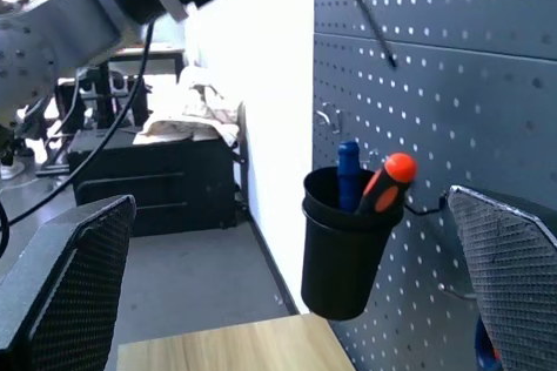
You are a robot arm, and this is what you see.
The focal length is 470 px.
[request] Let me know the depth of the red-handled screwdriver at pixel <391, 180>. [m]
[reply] Roughly 0.310 meters from the viewpoint.
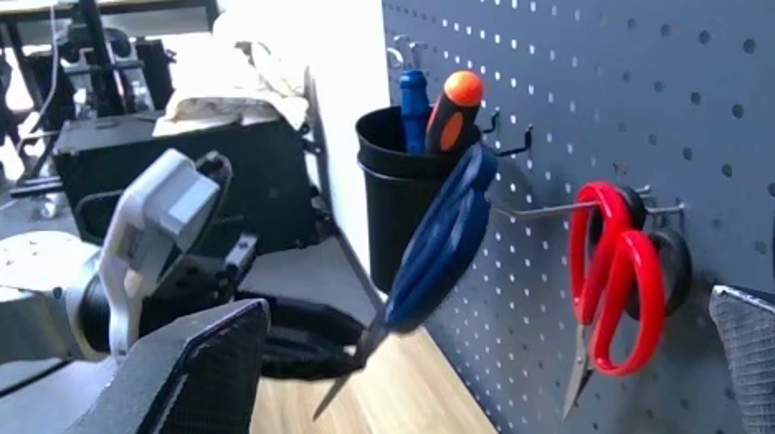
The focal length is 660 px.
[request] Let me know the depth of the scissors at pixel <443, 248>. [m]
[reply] Roughly 0.246 meters from the viewpoint.
